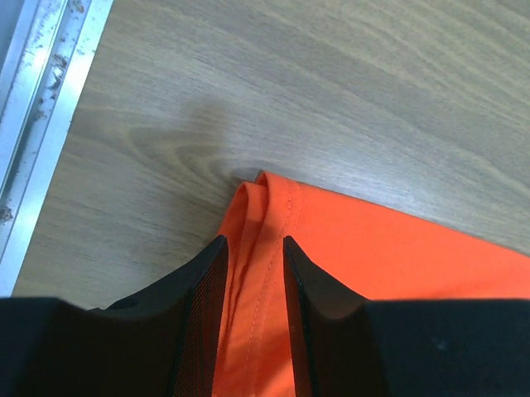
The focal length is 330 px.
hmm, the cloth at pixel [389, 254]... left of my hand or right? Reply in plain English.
Right, no doubt.
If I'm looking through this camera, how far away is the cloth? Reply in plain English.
Estimated at 0.19 m.
